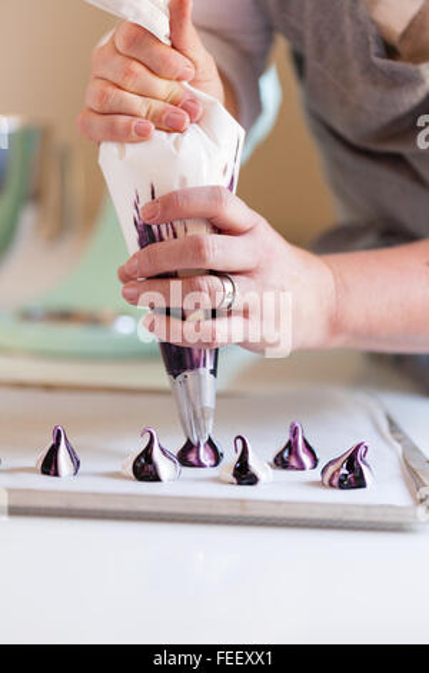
d(pixel (413, 196), the meringue swirl near (152, 461)):
39.0 cm
dist pixel (99, 527) to the purple meringue swirl near (59, 457):
6.5 cm
the meringue swirl near (152, 461) depth:
75.5 cm
camera depth of the purple meringue swirl near (59, 457):
76.6 cm
estimated 3D distance, pixel (200, 12) to pixel (369, 275):
28.0 cm
camera range to pixel (99, 527):
71.9 cm
distance camera to pixel (200, 12):
101.7 cm
